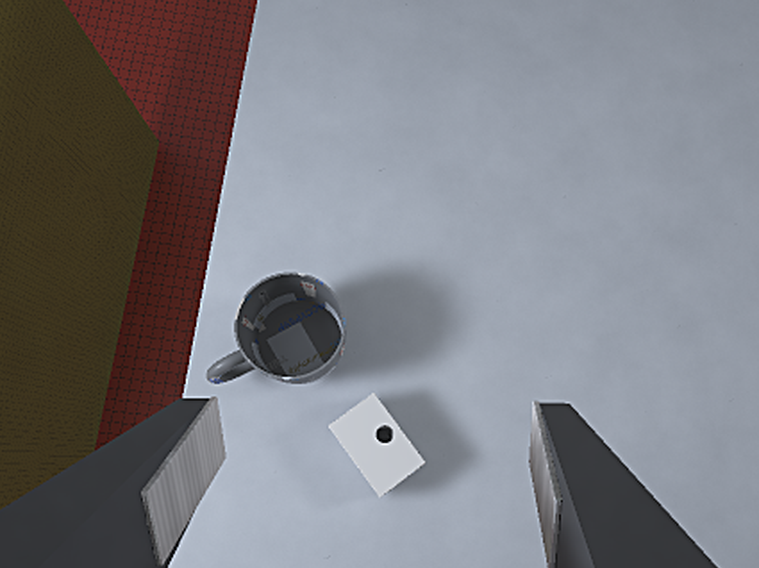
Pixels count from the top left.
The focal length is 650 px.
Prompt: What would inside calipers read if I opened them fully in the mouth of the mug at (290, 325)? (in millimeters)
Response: 74

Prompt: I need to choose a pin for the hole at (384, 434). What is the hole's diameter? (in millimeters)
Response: 13

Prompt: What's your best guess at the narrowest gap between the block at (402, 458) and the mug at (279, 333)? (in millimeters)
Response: 33

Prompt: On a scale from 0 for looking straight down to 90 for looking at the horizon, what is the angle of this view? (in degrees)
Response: 15

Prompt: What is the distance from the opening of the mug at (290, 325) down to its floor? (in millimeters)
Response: 65

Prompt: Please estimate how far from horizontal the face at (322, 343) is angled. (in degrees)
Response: 0

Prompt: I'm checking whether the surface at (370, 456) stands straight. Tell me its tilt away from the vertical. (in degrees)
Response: 90

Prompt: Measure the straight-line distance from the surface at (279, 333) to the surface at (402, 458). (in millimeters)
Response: 144

